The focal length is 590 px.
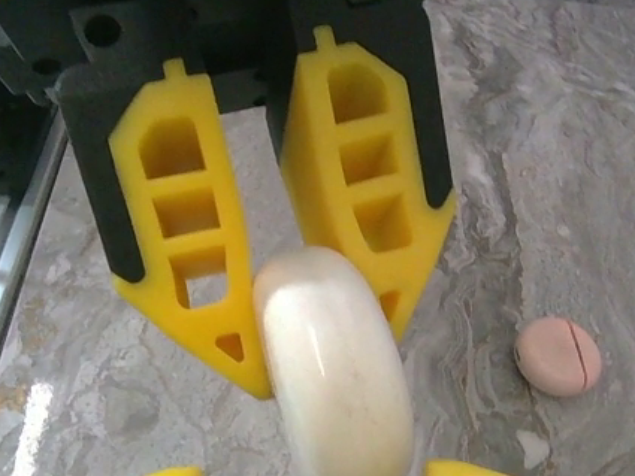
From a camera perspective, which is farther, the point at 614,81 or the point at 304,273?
the point at 614,81

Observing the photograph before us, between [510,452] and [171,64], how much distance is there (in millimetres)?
289

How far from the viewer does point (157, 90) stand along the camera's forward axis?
101 mm

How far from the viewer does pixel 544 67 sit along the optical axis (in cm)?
58.1

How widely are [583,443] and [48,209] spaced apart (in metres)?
0.36

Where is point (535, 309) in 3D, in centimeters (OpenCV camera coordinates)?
(14.3, 4.7, 38.1)

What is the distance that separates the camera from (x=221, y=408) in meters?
0.31

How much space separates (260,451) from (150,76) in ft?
0.78

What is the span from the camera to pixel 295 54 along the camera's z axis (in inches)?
4.22

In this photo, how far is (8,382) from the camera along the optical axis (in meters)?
0.30

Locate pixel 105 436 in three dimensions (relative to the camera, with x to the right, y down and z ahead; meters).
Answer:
(-0.108, 0.101, 0.288)

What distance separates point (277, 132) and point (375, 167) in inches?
1.58

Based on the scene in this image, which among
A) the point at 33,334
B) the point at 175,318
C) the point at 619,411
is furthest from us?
the point at 619,411

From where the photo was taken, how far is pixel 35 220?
1.232 feet

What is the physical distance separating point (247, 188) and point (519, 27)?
0.38 m

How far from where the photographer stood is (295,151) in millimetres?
125

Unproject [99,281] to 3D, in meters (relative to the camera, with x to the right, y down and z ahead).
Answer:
(-0.131, 0.026, 0.348)

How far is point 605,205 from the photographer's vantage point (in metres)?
0.46

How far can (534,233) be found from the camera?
0.43m

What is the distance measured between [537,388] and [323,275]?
286 millimetres

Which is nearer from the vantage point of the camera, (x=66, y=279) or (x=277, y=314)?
(x=277, y=314)

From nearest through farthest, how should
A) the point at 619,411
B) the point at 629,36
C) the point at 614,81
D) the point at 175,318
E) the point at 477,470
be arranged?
the point at 477,470
the point at 175,318
the point at 619,411
the point at 614,81
the point at 629,36

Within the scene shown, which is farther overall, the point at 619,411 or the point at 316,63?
the point at 619,411
